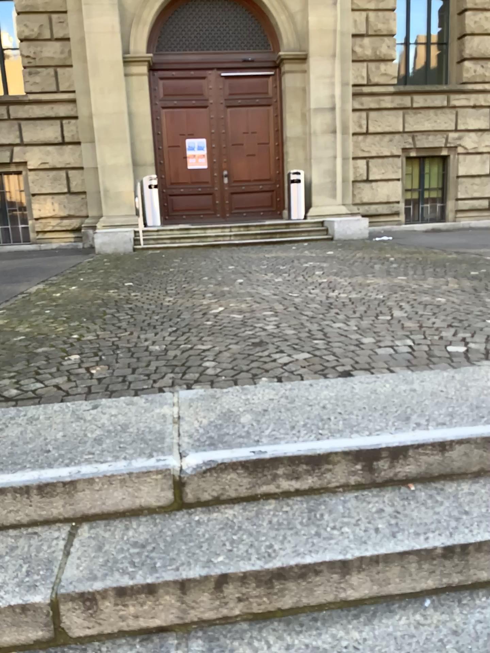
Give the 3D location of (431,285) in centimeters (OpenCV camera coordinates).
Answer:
(158, -28, 450)

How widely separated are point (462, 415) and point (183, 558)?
1.13 m

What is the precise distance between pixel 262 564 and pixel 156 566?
0.95 ft

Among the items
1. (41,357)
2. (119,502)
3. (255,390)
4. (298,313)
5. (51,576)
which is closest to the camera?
(51,576)

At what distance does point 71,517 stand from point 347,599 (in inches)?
33.6

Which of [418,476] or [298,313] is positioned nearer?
[418,476]

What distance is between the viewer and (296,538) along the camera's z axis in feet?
4.99

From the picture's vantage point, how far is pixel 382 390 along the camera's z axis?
2.27 metres

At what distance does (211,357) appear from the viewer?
9.47 feet

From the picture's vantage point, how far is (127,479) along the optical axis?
169 centimetres

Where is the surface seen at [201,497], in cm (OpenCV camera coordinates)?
(-14, 57, 172)

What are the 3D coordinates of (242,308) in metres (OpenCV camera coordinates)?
(-0.01, -0.08, 4.09)

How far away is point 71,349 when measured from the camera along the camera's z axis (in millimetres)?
3193

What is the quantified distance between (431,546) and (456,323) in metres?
2.07

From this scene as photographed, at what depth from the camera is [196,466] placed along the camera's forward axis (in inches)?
68.0

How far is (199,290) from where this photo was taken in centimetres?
487

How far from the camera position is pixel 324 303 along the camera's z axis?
4105 millimetres

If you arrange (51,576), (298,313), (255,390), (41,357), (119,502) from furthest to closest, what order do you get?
(298,313) > (41,357) > (255,390) > (119,502) > (51,576)

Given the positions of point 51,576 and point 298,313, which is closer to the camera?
point 51,576

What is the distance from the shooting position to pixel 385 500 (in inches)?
66.4

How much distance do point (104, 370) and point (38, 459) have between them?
0.98 m

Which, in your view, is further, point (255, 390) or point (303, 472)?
point (255, 390)

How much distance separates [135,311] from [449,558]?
10.3 ft
